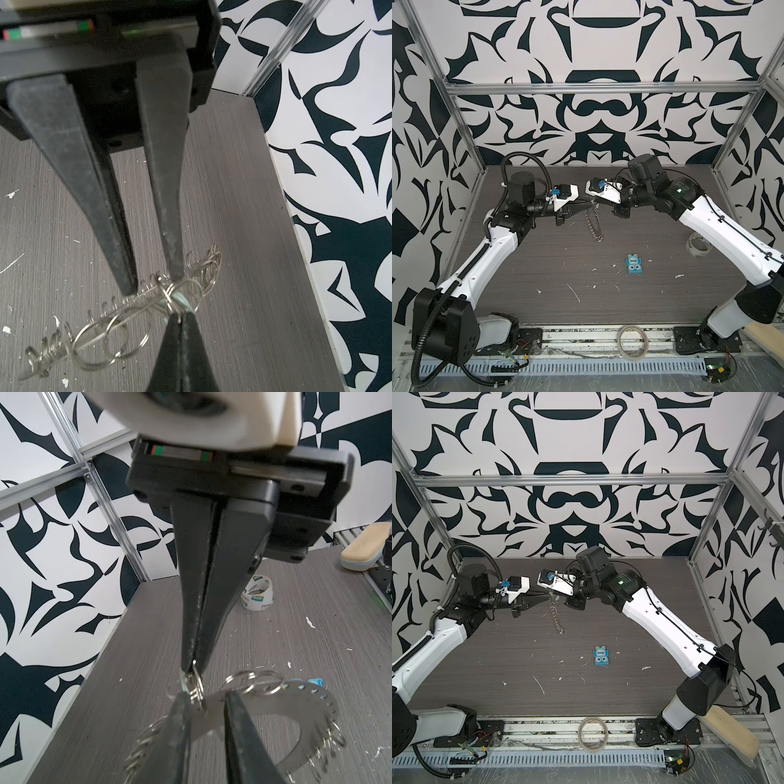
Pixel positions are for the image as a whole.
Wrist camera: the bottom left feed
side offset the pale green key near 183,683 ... 0.01 metres left
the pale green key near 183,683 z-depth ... 0.10 metres
